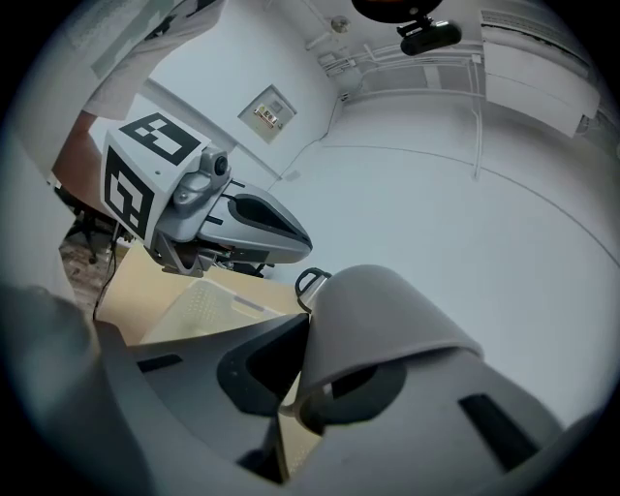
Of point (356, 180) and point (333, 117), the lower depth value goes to point (356, 180).
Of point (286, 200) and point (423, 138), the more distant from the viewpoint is point (286, 200).
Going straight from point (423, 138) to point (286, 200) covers 146 cm.
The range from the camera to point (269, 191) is 173 cm.
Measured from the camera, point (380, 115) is 118 cm away.
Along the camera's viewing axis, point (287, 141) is 150 cm out.
